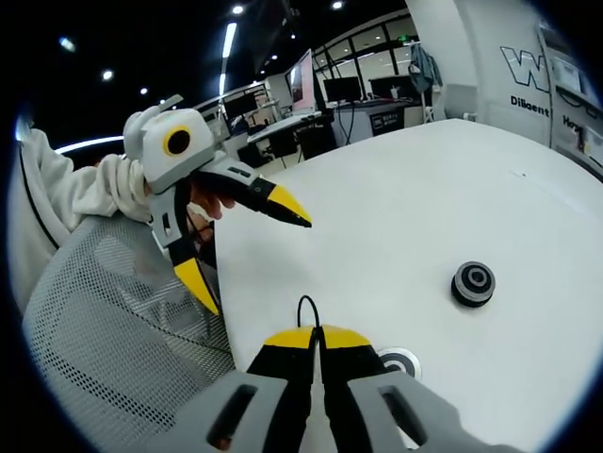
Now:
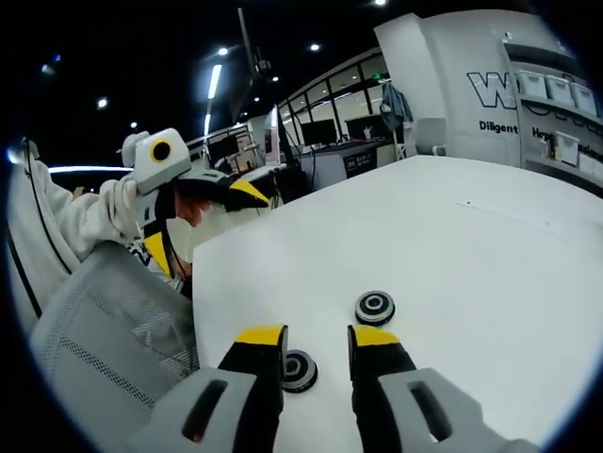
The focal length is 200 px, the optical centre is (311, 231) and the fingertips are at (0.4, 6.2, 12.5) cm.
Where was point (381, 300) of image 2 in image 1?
[483, 275]
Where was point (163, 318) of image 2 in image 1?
[176, 285]
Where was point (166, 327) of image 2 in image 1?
[180, 293]
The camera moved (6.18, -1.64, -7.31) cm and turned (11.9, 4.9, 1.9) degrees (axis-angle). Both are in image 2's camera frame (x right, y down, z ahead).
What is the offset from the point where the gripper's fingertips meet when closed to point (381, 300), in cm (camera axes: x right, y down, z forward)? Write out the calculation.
Match in image 1: (483, 275)
Lens distortion: too large to triangulate
Estimated depth ≈ 19.3 cm
Right of the camera ≈ 7.3 cm
Down from the camera ≈ 7.3 cm
Offset = (right, down, depth) − fingertips = (7.3, 7.3, 19.3) − (0.4, 6.2, 12.5) = (6.9, 1.1, 6.8) cm
Would the fingertips close on that exact spot? no
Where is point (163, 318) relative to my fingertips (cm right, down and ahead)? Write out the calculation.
Match in image 1: (176, 285)
Lens distortion: too large to triangulate
Estimated depth ≈ 21.6 cm
Right of the camera ≈ -22.2 cm
Down from the camera ≈ 13.0 cm
Offset = (right, down, depth) − fingertips = (-22.2, 13.0, 21.6) − (0.4, 6.2, 12.5) = (-22.6, 6.8, 9.1) cm
Would the fingertips close on that exact spot? no
